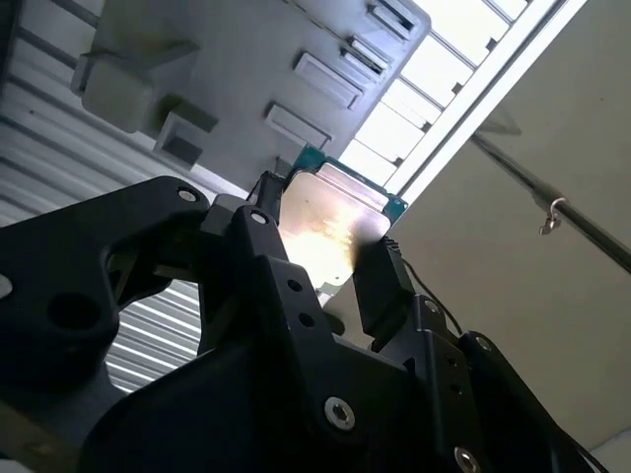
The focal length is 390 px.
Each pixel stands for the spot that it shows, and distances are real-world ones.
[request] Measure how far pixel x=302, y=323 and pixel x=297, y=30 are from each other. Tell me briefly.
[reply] Straight line: 285 millimetres.
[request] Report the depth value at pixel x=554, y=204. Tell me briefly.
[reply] 482 millimetres or so.
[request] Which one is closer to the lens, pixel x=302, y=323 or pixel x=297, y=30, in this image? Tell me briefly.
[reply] Pixel x=302, y=323 is closer to the camera.
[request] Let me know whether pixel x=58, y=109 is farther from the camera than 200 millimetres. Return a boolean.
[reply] true
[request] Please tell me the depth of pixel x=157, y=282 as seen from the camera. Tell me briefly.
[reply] The camera is 98 millimetres from pixel x=157, y=282.
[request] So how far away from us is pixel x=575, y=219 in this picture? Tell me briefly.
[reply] Its depth is about 451 millimetres.
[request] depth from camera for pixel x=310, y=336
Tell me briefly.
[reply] Around 74 millimetres.
